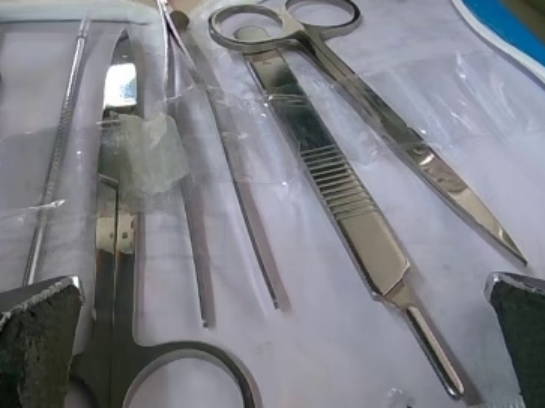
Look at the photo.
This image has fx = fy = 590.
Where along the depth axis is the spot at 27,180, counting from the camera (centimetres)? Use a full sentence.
The picture puts the spot at 27,180 at a depth of 13.5 cm.
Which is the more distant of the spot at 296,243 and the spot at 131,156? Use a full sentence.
Measured from the camera, the farther of the spot at 296,243 and the spot at 131,156 is the spot at 131,156.
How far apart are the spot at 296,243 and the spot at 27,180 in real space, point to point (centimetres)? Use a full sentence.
Measured point to point, the spot at 296,243 and the spot at 27,180 are 6.5 cm apart.
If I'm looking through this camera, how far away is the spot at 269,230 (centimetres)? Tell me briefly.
The spot at 269,230 sits 12.1 cm from the camera.
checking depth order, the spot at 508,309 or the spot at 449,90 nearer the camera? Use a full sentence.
In the depth comparison of the spot at 508,309 and the spot at 449,90, the closer one is the spot at 508,309.
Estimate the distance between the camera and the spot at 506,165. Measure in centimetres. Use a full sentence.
The camera is separated from the spot at 506,165 by 13.7 cm.
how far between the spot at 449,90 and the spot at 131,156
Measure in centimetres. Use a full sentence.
The vector from the spot at 449,90 to the spot at 131,156 has a length of 8.4 cm.
